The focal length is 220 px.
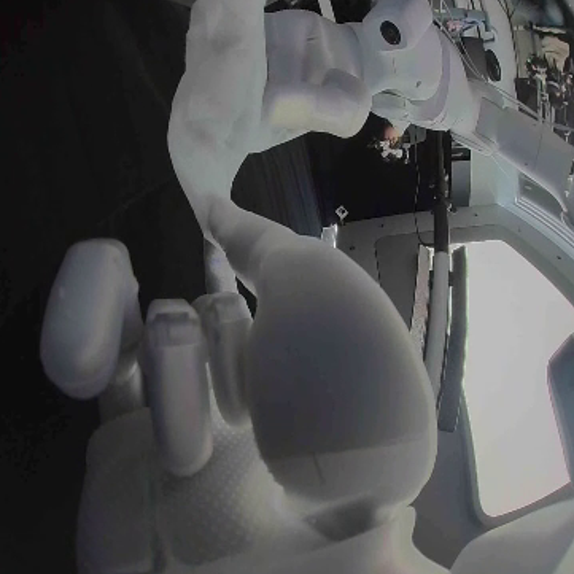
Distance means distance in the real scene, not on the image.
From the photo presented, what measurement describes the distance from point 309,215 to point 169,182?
73.01 inches

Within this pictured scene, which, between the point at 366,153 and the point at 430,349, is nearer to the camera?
the point at 430,349

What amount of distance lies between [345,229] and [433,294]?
2.611 meters

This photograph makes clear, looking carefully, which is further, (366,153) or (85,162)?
(366,153)

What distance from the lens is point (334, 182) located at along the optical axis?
281.7cm

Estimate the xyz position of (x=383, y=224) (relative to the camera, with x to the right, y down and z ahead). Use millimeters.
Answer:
(1339, -667, 2741)

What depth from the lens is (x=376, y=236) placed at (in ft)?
8.678

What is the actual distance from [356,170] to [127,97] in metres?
2.750

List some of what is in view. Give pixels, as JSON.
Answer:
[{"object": "mask", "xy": [212, 107]}]

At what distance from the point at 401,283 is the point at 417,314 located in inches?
68.50

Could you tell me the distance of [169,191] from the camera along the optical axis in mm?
640

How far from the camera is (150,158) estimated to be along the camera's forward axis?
55.8cm

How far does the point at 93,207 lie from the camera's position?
0.396 m

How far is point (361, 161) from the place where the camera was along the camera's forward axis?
2571mm

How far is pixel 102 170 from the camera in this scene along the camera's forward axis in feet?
1.350

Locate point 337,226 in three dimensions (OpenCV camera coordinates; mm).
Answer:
(764, -713, 3095)

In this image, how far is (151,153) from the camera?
56.2 centimetres

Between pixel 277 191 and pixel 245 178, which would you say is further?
pixel 277 191
